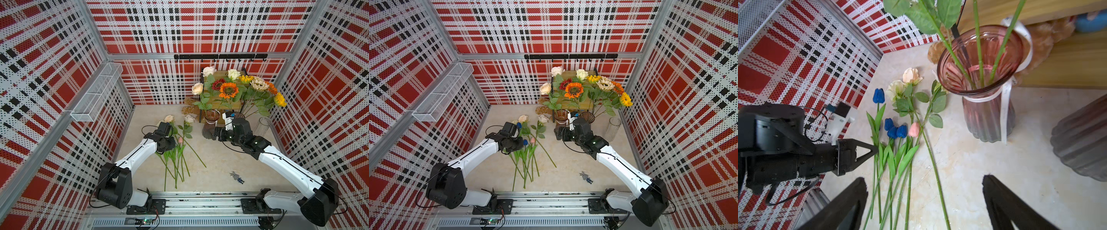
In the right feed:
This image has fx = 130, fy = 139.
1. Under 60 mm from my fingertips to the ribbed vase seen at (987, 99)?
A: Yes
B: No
B
